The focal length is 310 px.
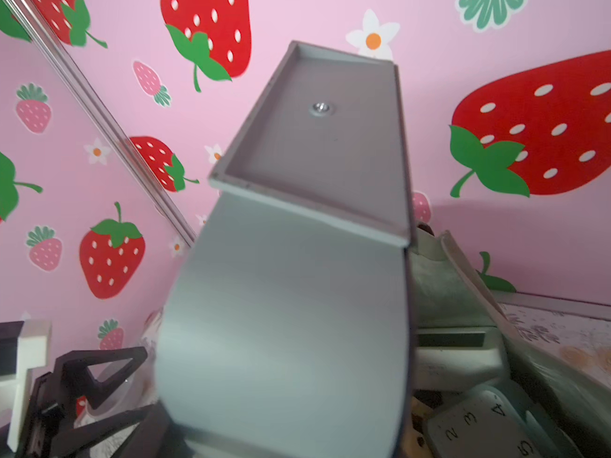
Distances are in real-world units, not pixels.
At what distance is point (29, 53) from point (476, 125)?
2.742 feet

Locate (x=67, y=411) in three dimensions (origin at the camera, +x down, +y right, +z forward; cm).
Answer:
(4.1, -5.8, 7.2)

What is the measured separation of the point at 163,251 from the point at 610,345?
91.0cm

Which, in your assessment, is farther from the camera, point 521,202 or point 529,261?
point 529,261

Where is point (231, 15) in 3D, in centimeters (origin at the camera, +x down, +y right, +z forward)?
(-29.2, -10.9, 43.1)

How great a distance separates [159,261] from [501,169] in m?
0.82

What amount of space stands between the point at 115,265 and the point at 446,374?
749 millimetres

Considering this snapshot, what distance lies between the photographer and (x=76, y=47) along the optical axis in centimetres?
59.2

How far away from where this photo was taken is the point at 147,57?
21.36 inches

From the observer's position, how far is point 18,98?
0.56 m

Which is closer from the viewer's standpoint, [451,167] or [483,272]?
[451,167]

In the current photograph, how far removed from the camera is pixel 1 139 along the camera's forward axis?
21.38 inches

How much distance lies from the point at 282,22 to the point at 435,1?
0.19 meters

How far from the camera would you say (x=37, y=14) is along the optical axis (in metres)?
0.56

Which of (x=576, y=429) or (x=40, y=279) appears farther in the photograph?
(x=40, y=279)

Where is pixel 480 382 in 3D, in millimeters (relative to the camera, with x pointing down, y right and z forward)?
(144, 174, 356)

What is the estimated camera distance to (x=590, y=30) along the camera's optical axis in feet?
1.05

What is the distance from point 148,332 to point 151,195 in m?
0.34

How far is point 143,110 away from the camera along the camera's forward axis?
2.127 feet

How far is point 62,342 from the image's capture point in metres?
0.67

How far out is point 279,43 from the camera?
43.5 cm

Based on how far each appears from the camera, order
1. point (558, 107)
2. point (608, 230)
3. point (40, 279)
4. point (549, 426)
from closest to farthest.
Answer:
point (549, 426) → point (558, 107) → point (608, 230) → point (40, 279)

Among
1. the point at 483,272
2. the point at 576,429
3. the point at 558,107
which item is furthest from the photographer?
the point at 483,272
